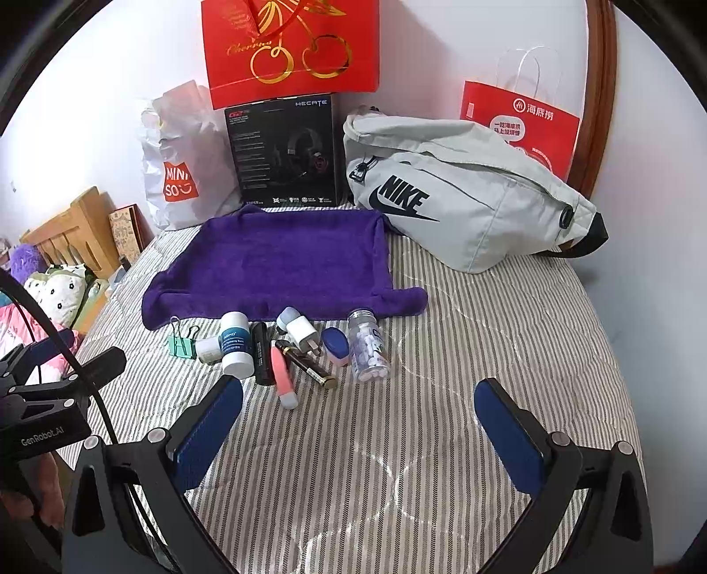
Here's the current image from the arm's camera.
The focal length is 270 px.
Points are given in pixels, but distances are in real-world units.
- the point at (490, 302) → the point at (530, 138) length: 32.5 centimetres
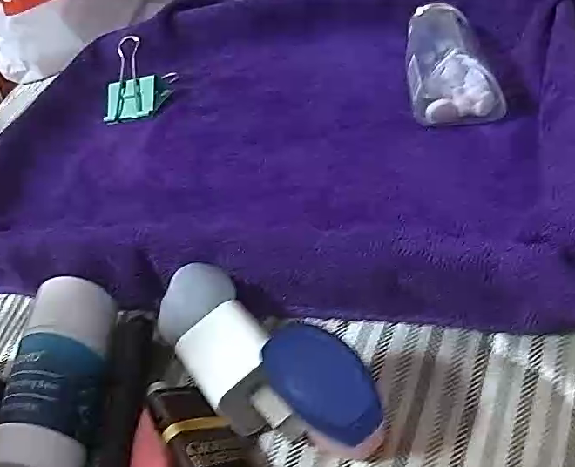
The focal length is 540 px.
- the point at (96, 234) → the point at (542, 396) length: 16.3 centimetres
